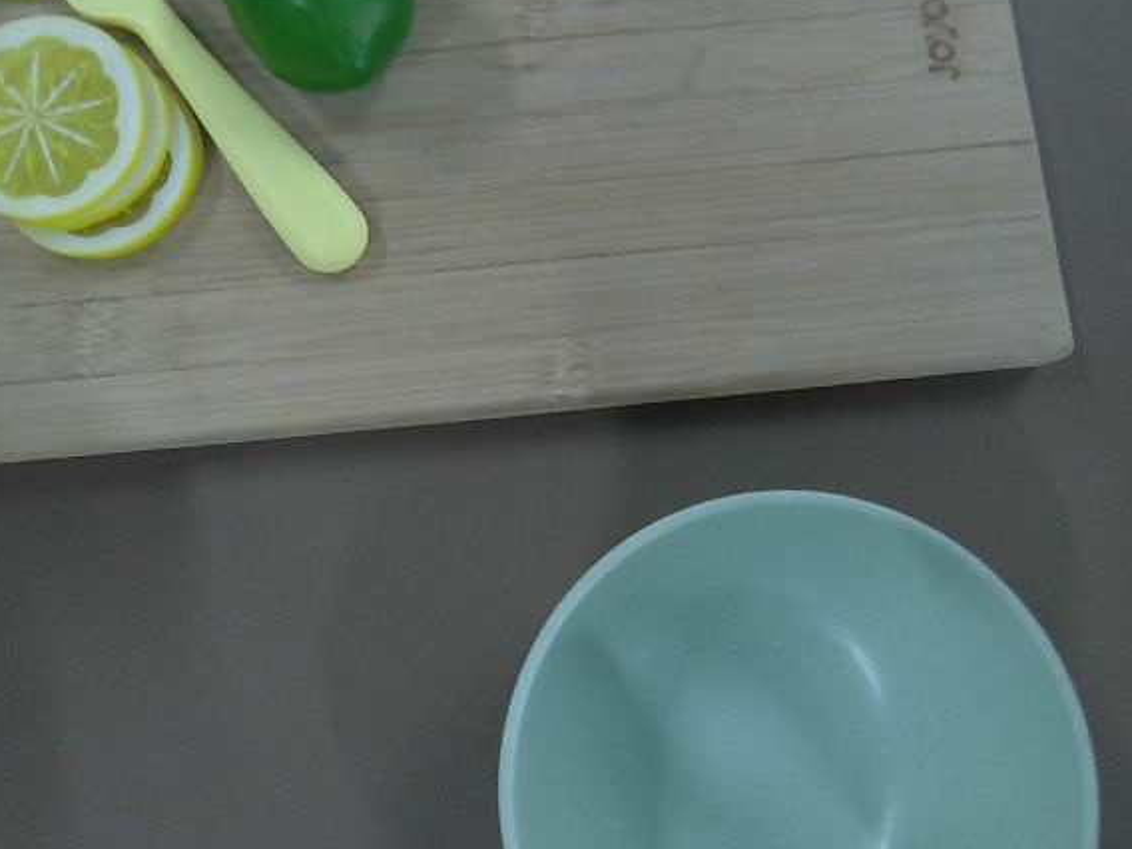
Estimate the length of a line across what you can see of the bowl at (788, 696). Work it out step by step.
Actual span ≈ 12.6 cm
Edges: (515, 694), (1075, 694)
Span in the image = 1075 - 515 = 560 px
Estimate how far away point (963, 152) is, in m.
0.27
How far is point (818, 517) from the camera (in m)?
0.22
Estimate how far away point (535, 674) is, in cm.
21.2
